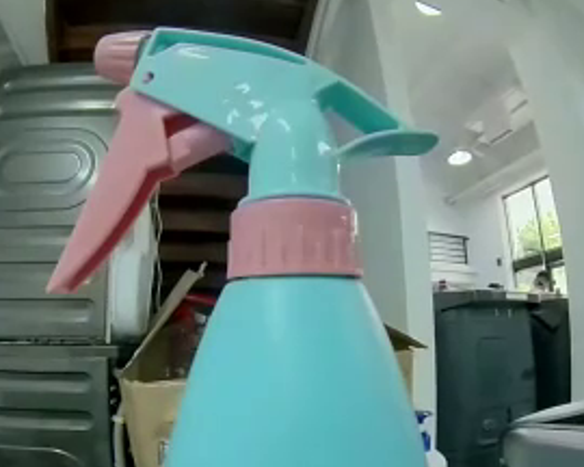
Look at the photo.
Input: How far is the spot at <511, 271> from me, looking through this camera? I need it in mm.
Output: roughly 7382 millimeters
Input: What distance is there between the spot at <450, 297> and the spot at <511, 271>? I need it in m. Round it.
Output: roughly 8.06 meters
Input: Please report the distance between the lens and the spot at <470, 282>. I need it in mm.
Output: roughly 7006 millimeters
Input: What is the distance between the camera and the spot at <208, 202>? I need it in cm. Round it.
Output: roughly 219 centimeters
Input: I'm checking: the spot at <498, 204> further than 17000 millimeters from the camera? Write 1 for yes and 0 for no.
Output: 0
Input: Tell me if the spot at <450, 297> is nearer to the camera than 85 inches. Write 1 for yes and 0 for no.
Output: 1
